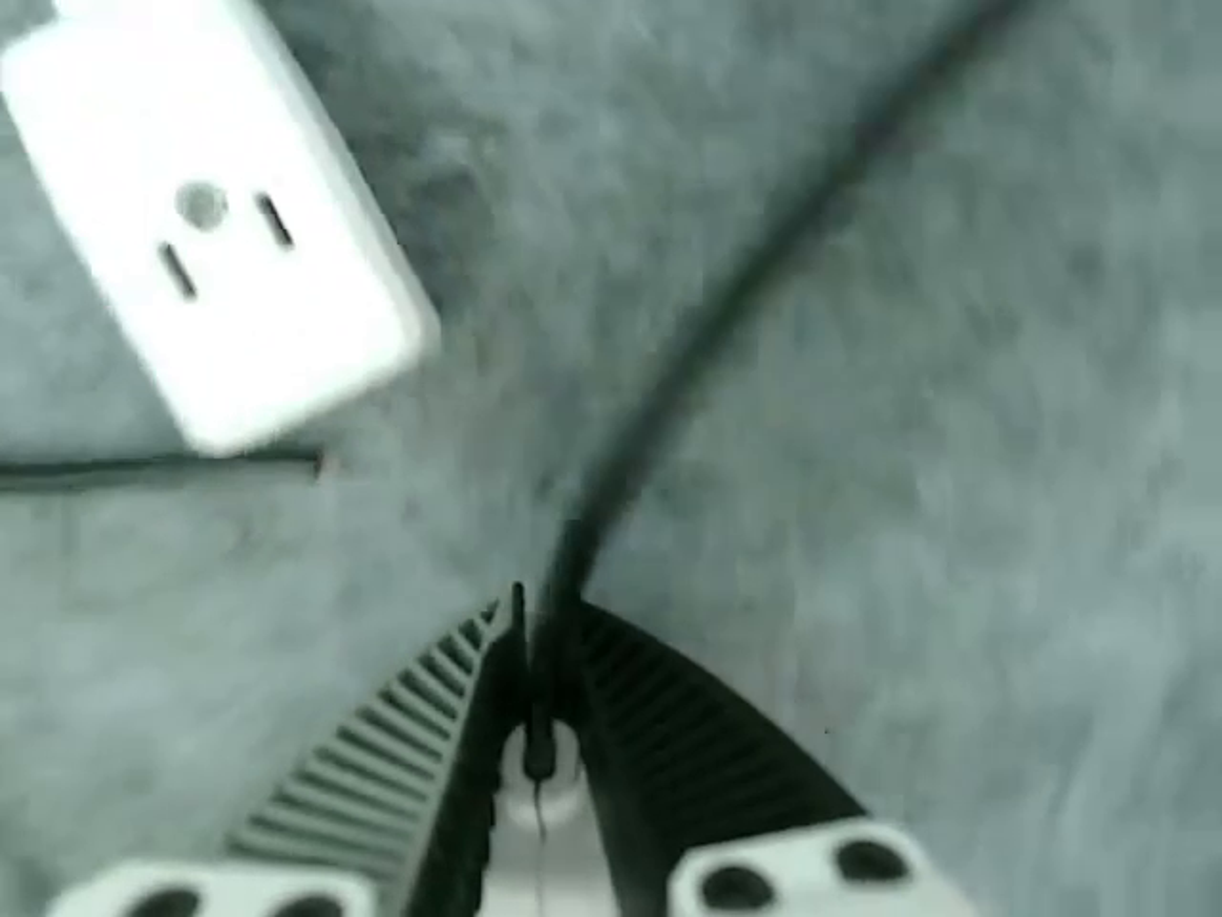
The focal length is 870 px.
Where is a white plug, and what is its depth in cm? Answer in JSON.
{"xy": [214, 201], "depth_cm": 9.0}
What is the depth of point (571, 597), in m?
0.125
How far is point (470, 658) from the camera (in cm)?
10.6
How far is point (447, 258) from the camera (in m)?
0.111
